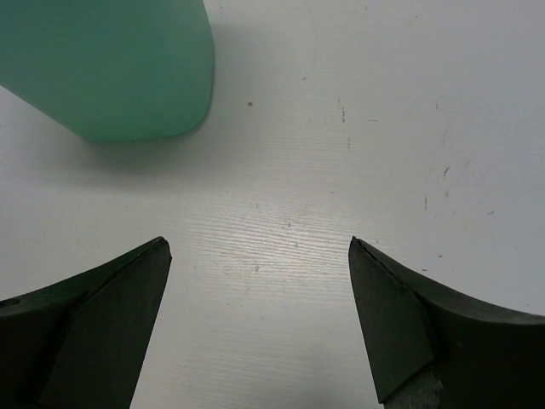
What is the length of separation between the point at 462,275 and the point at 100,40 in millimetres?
369

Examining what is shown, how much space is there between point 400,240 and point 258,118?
20.9cm

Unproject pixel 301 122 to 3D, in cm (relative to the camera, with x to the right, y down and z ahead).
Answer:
(3.3, -10.1, 38.6)

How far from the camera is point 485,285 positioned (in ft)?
1.031

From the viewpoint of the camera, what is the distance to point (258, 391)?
0.308 m

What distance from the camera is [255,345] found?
32.0 centimetres

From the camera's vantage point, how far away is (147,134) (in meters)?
0.380

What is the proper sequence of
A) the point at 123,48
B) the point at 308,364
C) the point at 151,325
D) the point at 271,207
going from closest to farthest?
1. the point at 151,325
2. the point at 123,48
3. the point at 308,364
4. the point at 271,207

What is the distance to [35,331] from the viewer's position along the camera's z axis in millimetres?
65

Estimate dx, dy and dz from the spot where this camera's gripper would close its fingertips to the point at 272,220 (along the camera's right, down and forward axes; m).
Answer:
(0.006, -0.005, 0.206)

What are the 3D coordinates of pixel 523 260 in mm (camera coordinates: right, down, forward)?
(241, 49, 318)

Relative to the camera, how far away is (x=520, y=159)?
1.139 feet

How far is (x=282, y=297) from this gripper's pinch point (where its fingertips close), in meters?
0.195

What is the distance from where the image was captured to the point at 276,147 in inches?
14.96

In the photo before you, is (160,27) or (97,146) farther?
(97,146)

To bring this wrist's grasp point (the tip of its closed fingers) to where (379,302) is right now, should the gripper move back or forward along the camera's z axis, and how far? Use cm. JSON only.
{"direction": "back", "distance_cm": 4.0}

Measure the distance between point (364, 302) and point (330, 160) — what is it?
25.9 cm

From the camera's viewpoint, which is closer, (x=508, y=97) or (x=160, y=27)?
(x=160, y=27)

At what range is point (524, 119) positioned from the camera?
0.360 m

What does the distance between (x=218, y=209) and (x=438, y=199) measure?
232 mm

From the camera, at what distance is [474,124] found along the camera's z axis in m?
0.363

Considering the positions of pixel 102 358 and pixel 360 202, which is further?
pixel 360 202

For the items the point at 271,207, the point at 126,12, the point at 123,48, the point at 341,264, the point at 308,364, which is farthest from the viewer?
the point at 271,207

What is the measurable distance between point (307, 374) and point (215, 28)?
430 mm

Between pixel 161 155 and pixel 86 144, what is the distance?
0.101 meters

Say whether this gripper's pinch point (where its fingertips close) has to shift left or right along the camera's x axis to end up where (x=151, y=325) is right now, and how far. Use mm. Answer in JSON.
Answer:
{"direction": "left", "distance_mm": 41}

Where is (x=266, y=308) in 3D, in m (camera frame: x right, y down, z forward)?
(-0.006, 0.098, 0.329)
